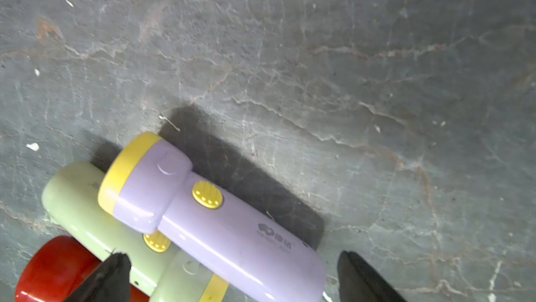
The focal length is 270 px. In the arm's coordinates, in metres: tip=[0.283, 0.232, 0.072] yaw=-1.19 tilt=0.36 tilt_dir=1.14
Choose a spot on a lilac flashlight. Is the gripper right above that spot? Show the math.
Lilac flashlight: pixel (216, 220)
Where the gripper would land: (264, 183)
Error right in the picture: about -0.019 m
Error up in the picture: about -0.006 m
Picture right, in the arm's axes = (cos(yaw), sin(yaw)) = (cos(-1.19), sin(-1.19)) = (0.372, -0.928)
Picture up, in the arm's axes = (-sin(yaw), cos(yaw)) = (0.928, 0.372)
Move = error right * picture right + error up * picture up = -0.019 * (0.372, -0.928) + (-0.006) * (0.928, 0.372) = (-0.013, 0.015) m
New position = tip + move = (0.283, 0.232) + (-0.013, 0.015) = (0.270, 0.247) m
Distance to move = sqrt((-0.013)^2 + 0.015^2) = 0.01985 m
Lined up (within 0.02 m)? 0.01985 < 0.02, so yes
